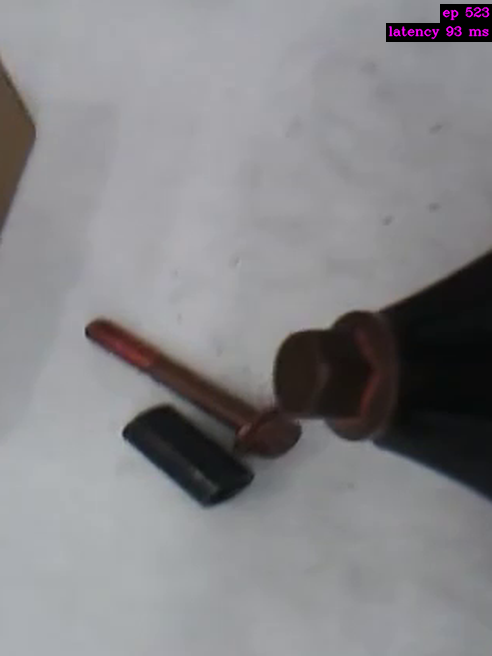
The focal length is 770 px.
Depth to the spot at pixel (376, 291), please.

The spot at pixel (376, 291) lies at roughly 0.257 metres from the camera.

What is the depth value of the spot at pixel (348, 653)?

The spot at pixel (348, 653) appears at a camera distance of 0.217 metres.

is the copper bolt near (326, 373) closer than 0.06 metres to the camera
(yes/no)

No

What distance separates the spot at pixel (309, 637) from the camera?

The image puts the spot at pixel (309, 637) at a depth of 0.219 metres.

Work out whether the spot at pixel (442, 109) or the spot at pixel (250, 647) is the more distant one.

Comparing the spot at pixel (442, 109) with the spot at pixel (250, 647), the object at greater depth is the spot at pixel (442, 109).

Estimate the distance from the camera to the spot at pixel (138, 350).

The scene depth at the spot at pixel (138, 350) is 0.249 metres.

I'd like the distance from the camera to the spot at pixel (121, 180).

The spot at pixel (121, 180) appears at a camera distance of 0.282 metres.

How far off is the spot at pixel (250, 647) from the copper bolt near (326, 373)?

The copper bolt near (326, 373) and the spot at pixel (250, 647) sit about 0.151 metres from each other.

